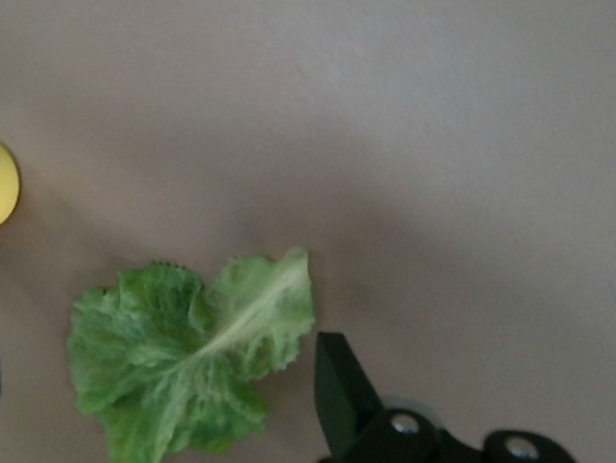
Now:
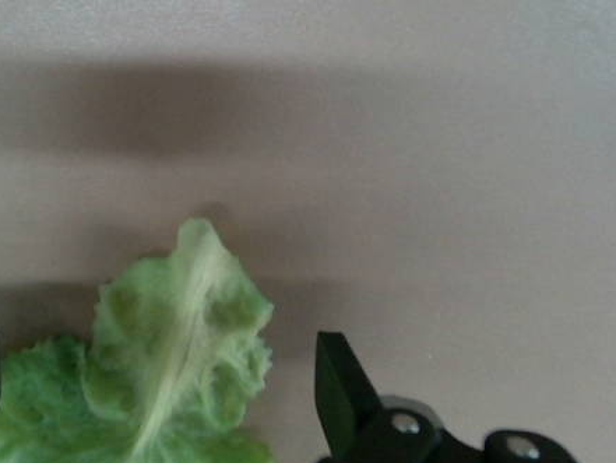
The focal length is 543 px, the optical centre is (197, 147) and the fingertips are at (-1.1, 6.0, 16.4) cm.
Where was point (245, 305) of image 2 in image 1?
[301, 309]
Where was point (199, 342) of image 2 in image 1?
[265, 312]
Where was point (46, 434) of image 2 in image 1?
[156, 317]
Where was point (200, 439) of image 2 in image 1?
[232, 376]
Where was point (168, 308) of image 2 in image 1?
[259, 287]
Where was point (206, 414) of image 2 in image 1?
[244, 360]
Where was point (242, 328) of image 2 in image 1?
[292, 322]
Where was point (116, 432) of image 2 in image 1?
[191, 340]
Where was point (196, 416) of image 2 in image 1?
[239, 358]
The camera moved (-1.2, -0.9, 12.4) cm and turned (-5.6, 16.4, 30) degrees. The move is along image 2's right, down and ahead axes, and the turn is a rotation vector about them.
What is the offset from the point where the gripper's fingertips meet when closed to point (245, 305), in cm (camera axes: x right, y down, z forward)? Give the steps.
Same point in image 1: (301, 309)
Lens distortion: small
Corrected for the turn = (301, 309) rotated by (5.6, -16.4, -30) degrees = (201, 220)
Disparity in y = 220 - 305 = -85 px
Pixels from centre = 220 - 147 = 73 px
Depth = (focal length × move down - pixels from centre × move ahead) / disparity = (543 × (-0.9) - 73 × 12.4) / (-85) = (-488.7 - 905.2) / (-85) = -1393.9 / (-85) = 16.4 cm
Right of the camera = (x - centre x) × depth / focal length = (245 - 197) × 16.4 / 543 = 1.4 cm
Down from the camera = (y - centre y) × depth / focal length = (305 - 147) × 16.4 / 543 = 4.8 cm
From the fingertips = (right, down, depth) - fingertips = (1.4, 4.8, 16.4) - (-1.1, 6.0, 16.4) = (2.5, -1.2, 0.0) cm
Between the fingers? maybe
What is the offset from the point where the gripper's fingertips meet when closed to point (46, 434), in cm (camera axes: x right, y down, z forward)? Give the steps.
Same point in image 1: (156, 317)
Lens distortion: small
Corrected for the turn = (156, 317) rotated by (5.6, -16.4, -30) degrees = (84, 306)
Disparity in y = 306 - 434 = -128 px
Pixels from centre = 306 - 147 = 159 px
Depth = (focal length × move down - pixels from centre × move ahead) / disparity = (543 × (-0.9) - 159 × 12.4) / (-128) = (-488.7 - 1971.6) / (-128) = -2460.3 / (-128) = 19.2 cm
Right of the camera = (x - centre x) × depth / focal length = (46 - 197) × 19.2 / 543 = -5.3 cm
Down from the camera = (y - centre y) × depth / focal length = (434 - 147) × 19.2 / 543 = 10.1 cm
From the fingertips = (right, down, depth) - fingertips = (-5.3, 10.1, 19.2) - (-1.1, 6.0, 16.4) = (-4.2, 4.1, 2.8) cm
Between the fingers? no
